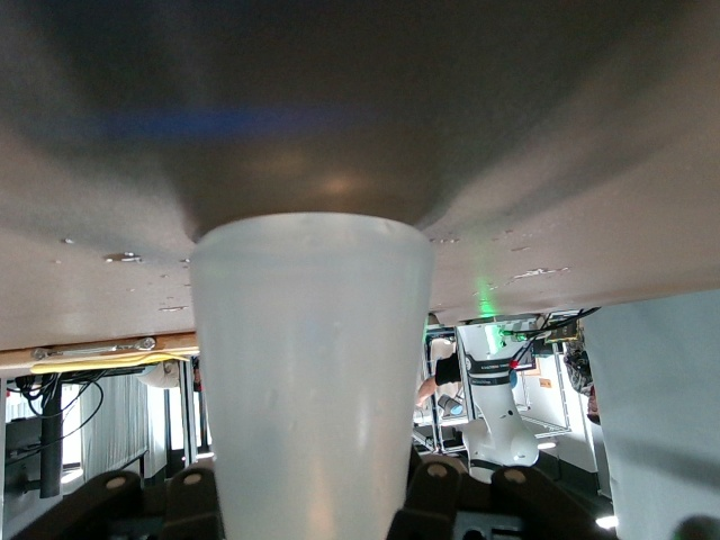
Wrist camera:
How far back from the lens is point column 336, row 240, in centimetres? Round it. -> The depth is 10 cm.
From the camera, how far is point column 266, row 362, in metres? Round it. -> It's roughly 0.10 m from the lens.
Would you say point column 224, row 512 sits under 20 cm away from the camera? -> yes
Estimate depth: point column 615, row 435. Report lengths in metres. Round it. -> Looks like 1.90 m.
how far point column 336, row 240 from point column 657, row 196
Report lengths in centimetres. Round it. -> Straight line: 10 cm.
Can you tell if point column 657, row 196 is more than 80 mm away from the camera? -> yes
